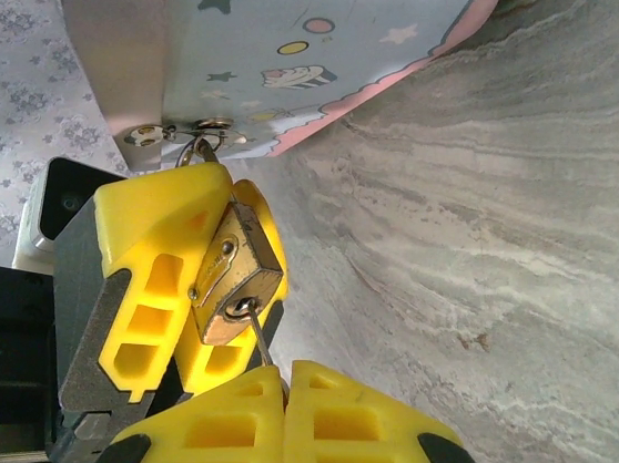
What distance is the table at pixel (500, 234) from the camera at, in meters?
0.096 meters
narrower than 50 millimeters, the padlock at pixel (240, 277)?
Yes
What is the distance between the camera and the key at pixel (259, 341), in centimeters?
11.1 centimeters
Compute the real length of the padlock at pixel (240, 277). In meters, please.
0.034 meters
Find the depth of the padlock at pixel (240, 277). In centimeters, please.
10.4 centimeters
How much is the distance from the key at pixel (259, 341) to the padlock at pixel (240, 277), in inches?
0.8 inches
